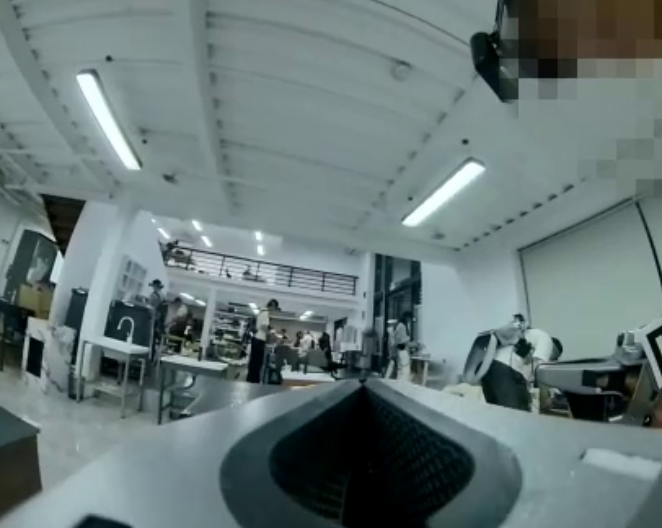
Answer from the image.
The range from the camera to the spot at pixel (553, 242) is 2.37 m.
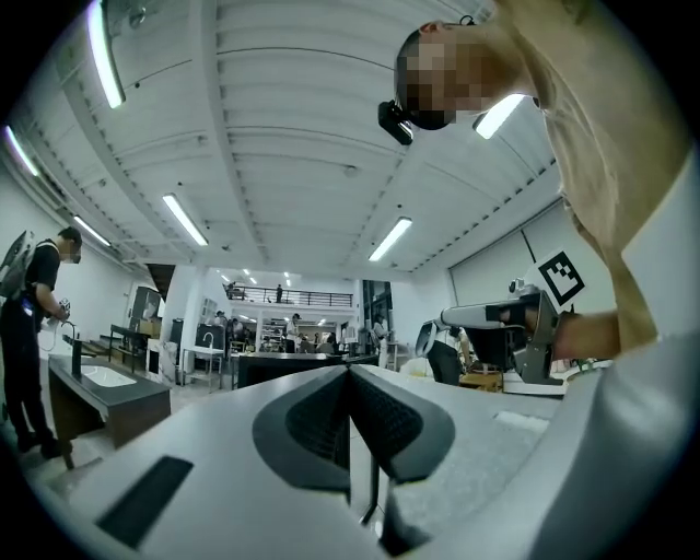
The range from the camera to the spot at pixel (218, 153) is 1.09 m.
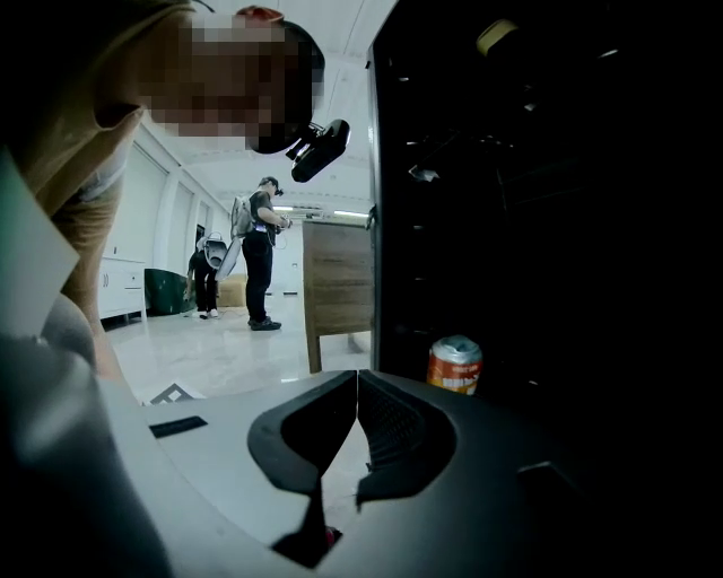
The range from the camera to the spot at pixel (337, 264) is 0.80 m.
